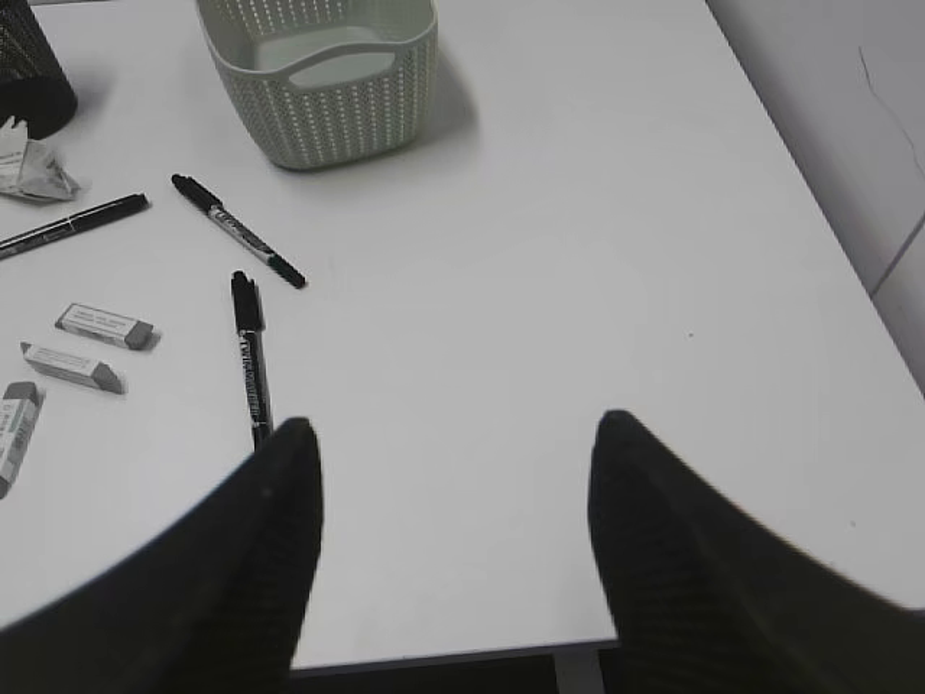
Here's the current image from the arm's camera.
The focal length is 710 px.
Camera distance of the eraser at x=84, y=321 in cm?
Maybe 42.3cm.
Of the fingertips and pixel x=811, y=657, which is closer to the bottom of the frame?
Pixel x=811, y=657 is closer to the bottom edge than the fingertips.
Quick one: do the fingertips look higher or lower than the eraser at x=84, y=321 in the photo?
The fingertips are lower in the photo.
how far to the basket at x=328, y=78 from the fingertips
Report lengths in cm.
My estimate: 43.1cm.
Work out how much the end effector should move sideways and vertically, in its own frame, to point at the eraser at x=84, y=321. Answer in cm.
It's 21.6cm to the left and 10.3cm down in the gripper's frame.
